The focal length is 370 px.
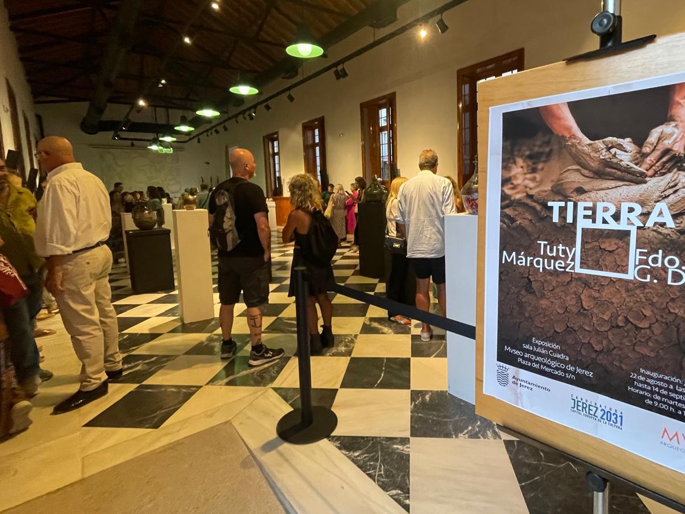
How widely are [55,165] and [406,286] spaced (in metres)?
2.82

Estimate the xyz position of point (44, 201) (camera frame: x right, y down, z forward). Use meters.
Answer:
(-1.68, -0.34, 2.28)

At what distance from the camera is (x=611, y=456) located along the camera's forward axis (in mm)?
721

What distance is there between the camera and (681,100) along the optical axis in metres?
0.54

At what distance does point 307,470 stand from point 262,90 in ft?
43.1

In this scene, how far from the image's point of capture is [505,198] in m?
0.80

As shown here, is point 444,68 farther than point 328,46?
No

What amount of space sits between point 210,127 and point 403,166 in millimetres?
13030

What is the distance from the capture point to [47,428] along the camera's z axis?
233cm

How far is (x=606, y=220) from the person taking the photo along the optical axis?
0.65 metres

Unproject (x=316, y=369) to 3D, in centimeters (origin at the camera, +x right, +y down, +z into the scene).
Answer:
(-16, 79, 276)

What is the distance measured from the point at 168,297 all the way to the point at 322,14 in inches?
266

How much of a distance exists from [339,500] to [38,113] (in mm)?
17964

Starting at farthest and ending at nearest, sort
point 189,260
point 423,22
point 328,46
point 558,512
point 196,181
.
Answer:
point 196,181 > point 328,46 > point 423,22 > point 189,260 > point 558,512

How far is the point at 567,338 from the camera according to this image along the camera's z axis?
29.5 inches

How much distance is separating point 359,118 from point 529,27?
4503 millimetres

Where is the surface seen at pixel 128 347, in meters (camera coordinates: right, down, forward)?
(-1.77, 0.73, 3.39)

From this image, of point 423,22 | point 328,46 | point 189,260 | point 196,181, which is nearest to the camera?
point 189,260

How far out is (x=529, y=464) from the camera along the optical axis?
65.9 inches

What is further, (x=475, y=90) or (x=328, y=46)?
(x=328, y=46)

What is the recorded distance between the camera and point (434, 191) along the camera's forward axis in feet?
9.36

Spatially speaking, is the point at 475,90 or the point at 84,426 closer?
the point at 84,426

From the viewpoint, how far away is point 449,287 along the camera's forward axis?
2201 millimetres
